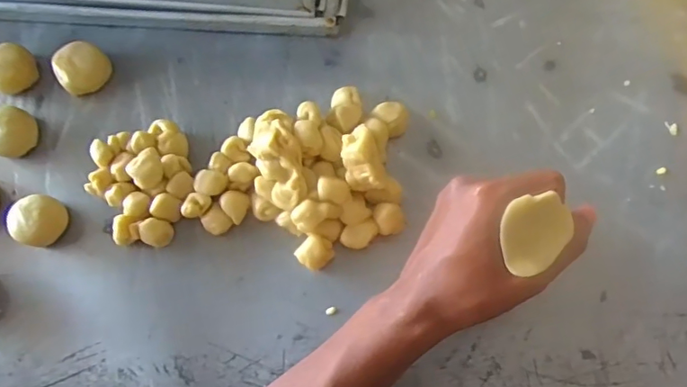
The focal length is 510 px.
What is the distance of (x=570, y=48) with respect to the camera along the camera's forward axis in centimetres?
41.0

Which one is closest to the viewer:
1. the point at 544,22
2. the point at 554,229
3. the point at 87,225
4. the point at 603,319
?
the point at 554,229

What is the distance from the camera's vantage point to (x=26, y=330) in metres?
0.36

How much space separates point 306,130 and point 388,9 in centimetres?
14.1

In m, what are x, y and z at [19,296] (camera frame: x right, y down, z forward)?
(-0.233, 0.075, 0.368)

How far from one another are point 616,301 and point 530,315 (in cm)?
5.8

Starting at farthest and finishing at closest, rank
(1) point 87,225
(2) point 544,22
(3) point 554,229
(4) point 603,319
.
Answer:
1. (2) point 544,22
2. (1) point 87,225
3. (4) point 603,319
4. (3) point 554,229

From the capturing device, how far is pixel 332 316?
13.79 inches

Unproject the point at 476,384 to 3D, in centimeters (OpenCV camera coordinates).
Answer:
(8.7, 12.6, 32.8)

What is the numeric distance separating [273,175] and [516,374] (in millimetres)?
210

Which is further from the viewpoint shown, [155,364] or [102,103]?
[102,103]

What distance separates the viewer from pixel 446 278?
0.937 feet

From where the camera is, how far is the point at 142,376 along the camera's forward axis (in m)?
0.34

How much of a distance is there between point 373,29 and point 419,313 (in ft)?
0.80

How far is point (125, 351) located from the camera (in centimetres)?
35.0

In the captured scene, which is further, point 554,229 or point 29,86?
point 29,86

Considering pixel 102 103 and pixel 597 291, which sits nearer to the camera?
pixel 597 291

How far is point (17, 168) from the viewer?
397 mm

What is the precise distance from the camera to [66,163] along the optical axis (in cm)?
39.9

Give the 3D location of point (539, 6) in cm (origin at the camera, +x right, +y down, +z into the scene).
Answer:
(15.7, -14.8, 42.0)

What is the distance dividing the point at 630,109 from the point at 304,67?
9.90 inches

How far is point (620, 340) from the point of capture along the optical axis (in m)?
0.33

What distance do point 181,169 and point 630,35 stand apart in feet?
1.18
